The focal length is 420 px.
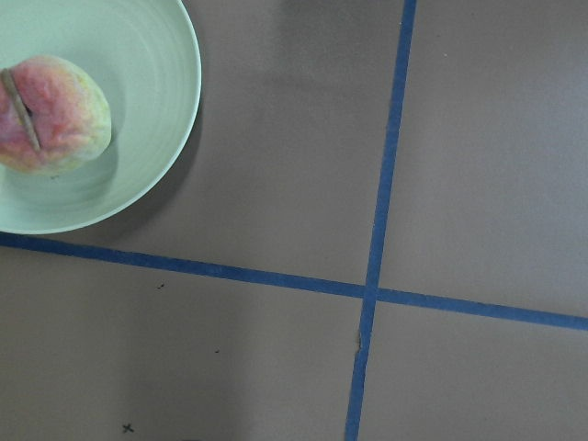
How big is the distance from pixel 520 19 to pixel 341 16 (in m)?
0.149

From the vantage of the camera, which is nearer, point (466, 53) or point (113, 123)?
point (113, 123)

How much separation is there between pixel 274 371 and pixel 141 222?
0.152 m

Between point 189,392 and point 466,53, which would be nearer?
point 189,392

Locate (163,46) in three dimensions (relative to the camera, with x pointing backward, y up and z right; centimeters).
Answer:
(-32.1, 13.1, -9.9)

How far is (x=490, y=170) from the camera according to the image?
340 millimetres

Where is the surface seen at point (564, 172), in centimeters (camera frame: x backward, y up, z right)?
(-34.3, 3.8, 21.8)

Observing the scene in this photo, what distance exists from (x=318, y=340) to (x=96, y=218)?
184mm

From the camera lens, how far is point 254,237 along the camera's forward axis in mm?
329

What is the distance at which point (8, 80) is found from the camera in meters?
0.256

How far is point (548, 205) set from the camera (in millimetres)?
341

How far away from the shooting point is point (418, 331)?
330 mm

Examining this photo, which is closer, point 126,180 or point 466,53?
point 126,180

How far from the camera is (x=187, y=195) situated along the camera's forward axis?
32.9 centimetres

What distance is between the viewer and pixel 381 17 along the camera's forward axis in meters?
0.345

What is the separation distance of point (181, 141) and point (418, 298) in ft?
0.703

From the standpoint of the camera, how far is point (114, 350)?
0.319m

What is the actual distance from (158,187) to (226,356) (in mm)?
140

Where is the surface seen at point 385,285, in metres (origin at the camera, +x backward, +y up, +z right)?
(-0.331, -0.052, 0.070)

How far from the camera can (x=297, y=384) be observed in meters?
0.323

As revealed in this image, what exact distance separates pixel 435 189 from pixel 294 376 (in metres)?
0.182
